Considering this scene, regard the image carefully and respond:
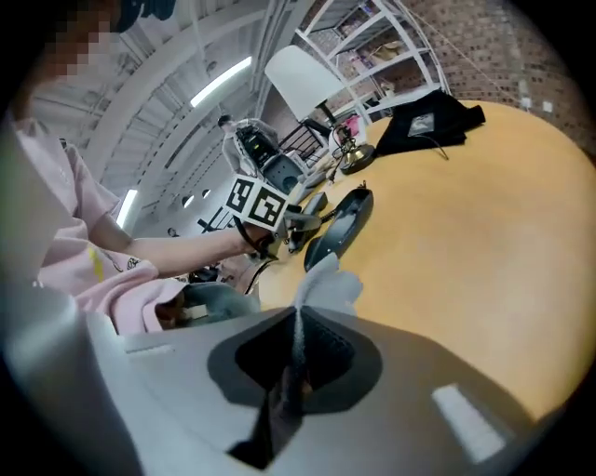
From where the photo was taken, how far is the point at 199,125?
248.3 centimetres

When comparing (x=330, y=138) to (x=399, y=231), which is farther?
(x=330, y=138)

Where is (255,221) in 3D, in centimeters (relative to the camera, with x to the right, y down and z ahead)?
(-6.8, -2.8, 20.9)

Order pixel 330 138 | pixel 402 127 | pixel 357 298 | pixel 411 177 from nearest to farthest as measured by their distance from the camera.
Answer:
1. pixel 357 298
2. pixel 411 177
3. pixel 402 127
4. pixel 330 138

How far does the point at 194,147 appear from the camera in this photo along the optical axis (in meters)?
2.993

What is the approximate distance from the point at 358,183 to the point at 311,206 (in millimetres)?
139

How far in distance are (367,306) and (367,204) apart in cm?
17.1

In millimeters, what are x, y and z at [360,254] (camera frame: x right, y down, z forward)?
(101, 24, 221)

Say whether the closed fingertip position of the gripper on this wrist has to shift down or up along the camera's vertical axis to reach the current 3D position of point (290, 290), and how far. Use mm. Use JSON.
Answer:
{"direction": "down", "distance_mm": 54}

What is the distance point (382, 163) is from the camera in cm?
31.5

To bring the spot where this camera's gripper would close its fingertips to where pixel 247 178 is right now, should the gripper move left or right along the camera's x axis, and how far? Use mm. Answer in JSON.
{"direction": "left", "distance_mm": 76}

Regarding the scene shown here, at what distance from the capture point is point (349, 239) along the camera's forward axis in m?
0.238

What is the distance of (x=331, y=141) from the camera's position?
50.7 cm

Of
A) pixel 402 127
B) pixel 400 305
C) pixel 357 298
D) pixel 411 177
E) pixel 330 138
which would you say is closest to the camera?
pixel 400 305

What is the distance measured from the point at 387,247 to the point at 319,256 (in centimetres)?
11.5

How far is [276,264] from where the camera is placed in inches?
15.06

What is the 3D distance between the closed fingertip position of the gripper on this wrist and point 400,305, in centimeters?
13.4

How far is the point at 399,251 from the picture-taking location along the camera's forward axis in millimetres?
177

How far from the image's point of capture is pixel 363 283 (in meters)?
0.188

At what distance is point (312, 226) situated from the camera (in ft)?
1.027

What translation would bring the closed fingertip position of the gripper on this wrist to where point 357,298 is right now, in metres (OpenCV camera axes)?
(0.087, 0.030, 0.073)

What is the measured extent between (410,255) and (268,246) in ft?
0.792

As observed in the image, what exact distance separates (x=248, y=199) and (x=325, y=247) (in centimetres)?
15.4

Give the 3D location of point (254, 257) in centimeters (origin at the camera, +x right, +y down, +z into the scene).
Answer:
(-9.6, 3.9, 28.8)

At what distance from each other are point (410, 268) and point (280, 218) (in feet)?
0.688

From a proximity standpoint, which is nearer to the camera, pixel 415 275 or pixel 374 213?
pixel 415 275

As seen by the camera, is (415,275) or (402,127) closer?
(415,275)
